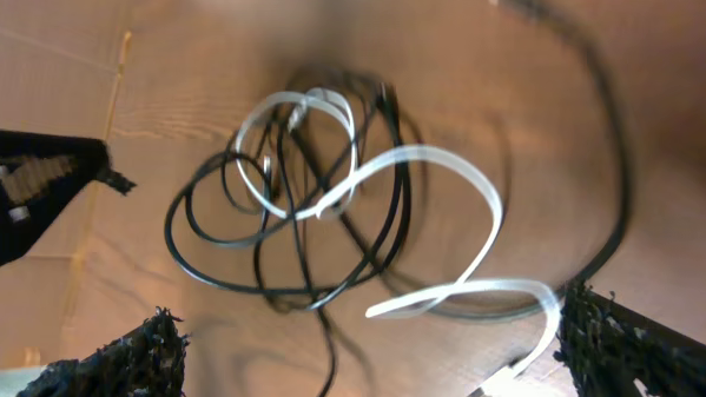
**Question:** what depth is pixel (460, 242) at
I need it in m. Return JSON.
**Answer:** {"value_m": 0.227}

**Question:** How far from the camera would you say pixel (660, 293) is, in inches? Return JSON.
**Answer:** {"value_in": 6.4}

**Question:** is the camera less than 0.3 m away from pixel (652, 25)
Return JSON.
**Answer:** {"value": true}

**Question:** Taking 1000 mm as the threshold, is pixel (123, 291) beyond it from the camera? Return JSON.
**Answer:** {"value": false}

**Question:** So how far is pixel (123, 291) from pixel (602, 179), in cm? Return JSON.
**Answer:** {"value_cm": 63.5}

